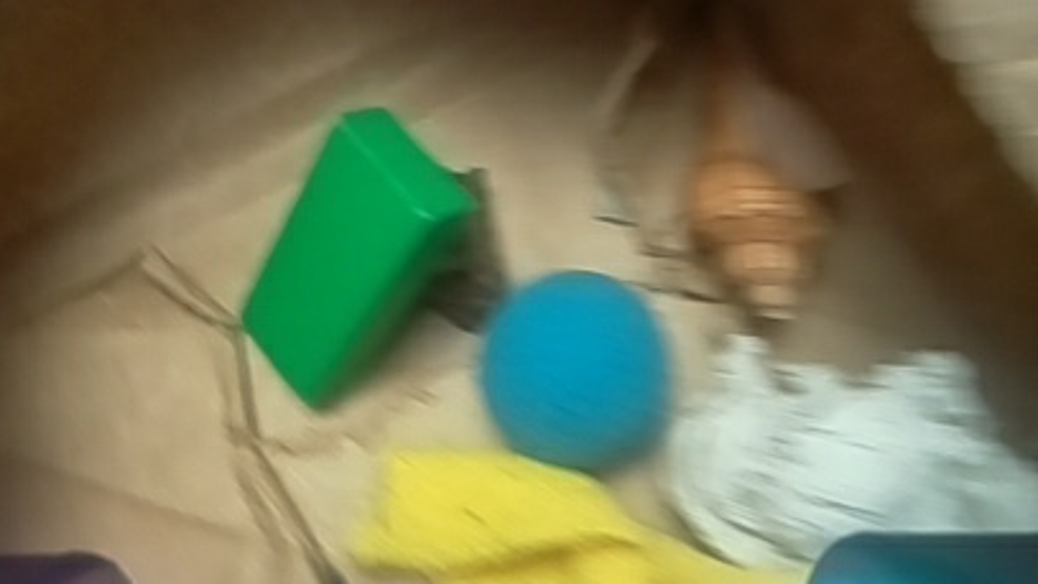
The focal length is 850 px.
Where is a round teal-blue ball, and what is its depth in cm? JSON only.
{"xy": [575, 365], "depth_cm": 16.9}
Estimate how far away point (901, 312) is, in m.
0.187
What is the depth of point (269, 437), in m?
0.196
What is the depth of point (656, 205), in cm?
20.6
